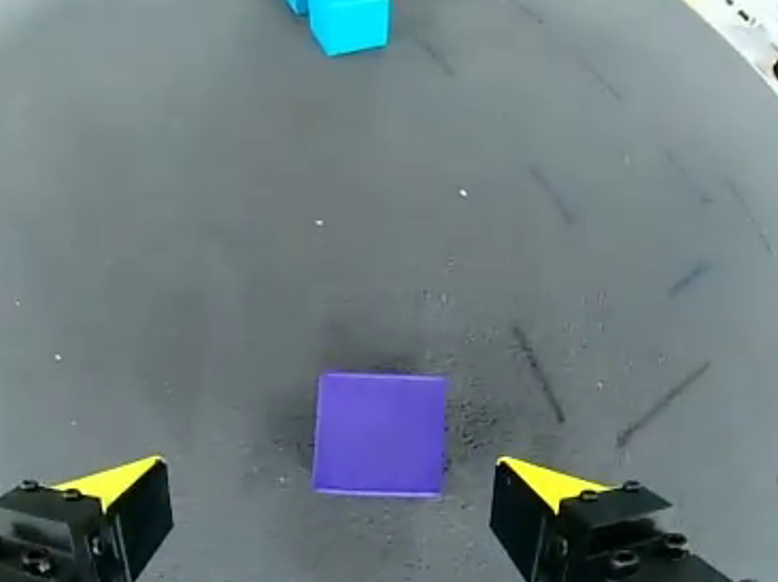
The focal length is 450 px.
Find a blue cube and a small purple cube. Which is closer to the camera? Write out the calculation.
Blue cube: pixel (349, 9), depth: about 16.8 cm
Small purple cube: pixel (379, 423), depth: about 10.2 cm
Depths: 10.2 < 16.8
Closer: small purple cube
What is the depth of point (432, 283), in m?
0.15
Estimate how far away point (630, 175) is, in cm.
16.4
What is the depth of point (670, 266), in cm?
14.8
